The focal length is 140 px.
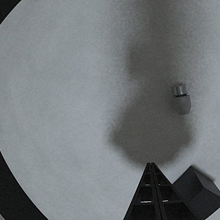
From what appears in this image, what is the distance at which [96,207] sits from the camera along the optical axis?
0.649 feet

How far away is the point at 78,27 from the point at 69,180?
23.0cm

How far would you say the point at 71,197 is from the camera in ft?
0.682

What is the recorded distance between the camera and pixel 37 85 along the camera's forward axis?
0.195m

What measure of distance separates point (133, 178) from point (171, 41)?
188 millimetres

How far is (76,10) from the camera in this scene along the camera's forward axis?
0.549ft

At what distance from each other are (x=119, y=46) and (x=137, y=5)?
6.7 cm

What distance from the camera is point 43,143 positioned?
0.204 meters

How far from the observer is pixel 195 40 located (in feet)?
0.433

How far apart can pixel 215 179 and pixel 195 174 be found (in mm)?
63

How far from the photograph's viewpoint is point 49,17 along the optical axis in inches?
7.10

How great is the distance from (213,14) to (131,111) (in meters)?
0.183

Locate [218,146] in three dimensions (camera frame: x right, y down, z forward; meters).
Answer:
(0.144, 0.051, 0.138)

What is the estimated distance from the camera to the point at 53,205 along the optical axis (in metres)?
0.226

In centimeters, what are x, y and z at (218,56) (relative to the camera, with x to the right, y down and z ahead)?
(13.5, -7.1, 12.6)

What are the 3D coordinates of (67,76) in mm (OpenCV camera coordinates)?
(-60, -45, 180)

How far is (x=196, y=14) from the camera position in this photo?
0.126m
